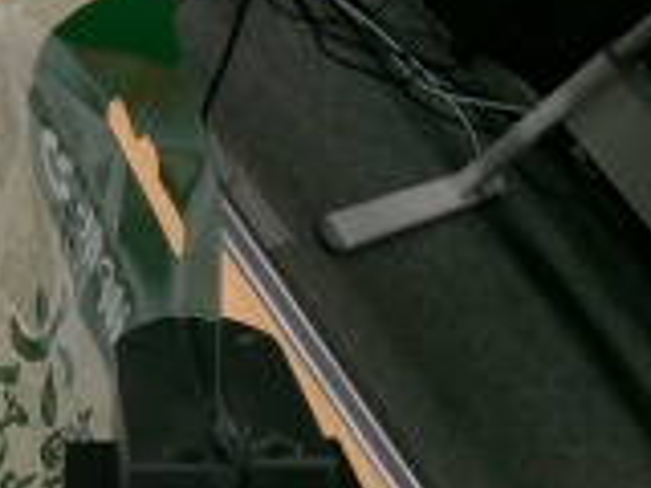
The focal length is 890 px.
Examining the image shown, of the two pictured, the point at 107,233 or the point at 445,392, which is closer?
the point at 107,233

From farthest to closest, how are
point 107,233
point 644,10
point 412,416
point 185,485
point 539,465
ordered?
1. point 644,10
2. point 539,465
3. point 412,416
4. point 107,233
5. point 185,485

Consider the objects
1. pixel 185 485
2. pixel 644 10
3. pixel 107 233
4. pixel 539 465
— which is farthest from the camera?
pixel 644 10

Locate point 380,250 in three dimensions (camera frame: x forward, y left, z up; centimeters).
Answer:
(163.8, -8.7, -1.4)

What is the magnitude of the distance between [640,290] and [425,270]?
1.991 feet

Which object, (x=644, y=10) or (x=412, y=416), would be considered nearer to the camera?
(x=412, y=416)

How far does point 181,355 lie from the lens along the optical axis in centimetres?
9.8

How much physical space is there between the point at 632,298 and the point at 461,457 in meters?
0.713

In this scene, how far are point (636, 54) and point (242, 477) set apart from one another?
1588 millimetres

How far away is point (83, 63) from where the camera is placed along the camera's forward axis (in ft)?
0.355

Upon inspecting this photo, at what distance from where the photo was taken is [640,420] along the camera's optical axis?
1.808 meters

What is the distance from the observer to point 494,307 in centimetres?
173.9

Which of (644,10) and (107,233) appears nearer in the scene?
(107,233)

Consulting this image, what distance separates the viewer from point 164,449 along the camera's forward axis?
0.079 metres

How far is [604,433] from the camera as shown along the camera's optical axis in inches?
67.88

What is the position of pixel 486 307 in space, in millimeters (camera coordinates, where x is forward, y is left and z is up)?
(1724, -280, -120)

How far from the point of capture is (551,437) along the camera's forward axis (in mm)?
1633

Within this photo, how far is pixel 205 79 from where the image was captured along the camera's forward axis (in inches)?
63.37

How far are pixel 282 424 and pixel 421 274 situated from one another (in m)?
1.587

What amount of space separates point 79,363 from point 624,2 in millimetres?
2024

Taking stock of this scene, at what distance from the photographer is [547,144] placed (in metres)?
2.118

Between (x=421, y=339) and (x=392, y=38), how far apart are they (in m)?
0.760

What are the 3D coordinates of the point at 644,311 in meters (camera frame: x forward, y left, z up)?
(2.026, -0.638, -0.147)
